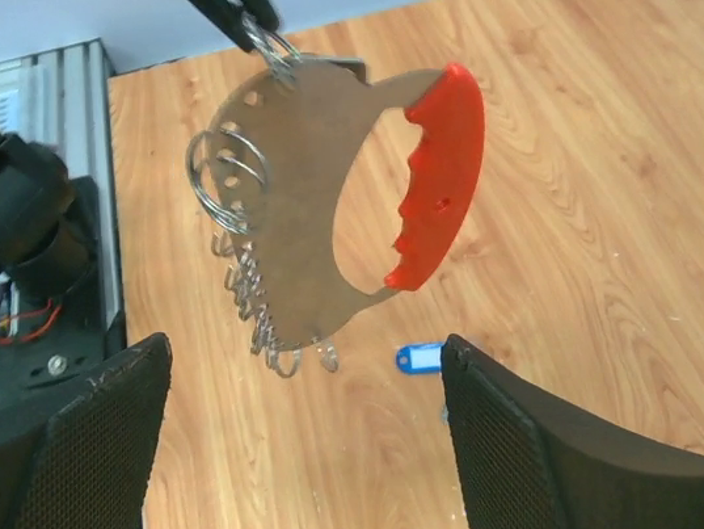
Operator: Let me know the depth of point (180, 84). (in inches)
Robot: Roughly 23.3 inches.
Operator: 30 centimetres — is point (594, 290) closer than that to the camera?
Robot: No.
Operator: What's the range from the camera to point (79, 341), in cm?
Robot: About 43.4 centimetres from the camera.
